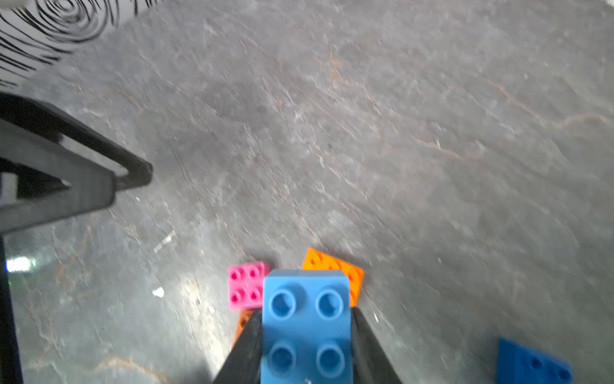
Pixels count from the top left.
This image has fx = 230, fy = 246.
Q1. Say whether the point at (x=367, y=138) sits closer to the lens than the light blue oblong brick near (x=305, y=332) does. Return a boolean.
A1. false

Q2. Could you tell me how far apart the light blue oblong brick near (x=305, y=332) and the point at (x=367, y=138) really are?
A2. 201 millimeters

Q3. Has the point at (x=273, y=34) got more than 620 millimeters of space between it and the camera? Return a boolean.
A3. false

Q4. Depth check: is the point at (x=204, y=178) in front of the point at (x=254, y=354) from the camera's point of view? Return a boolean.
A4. false

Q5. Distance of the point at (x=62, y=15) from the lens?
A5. 351 millimeters

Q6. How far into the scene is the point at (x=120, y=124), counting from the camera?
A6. 283 millimeters

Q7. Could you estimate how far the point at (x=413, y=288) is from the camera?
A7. 197 millimeters

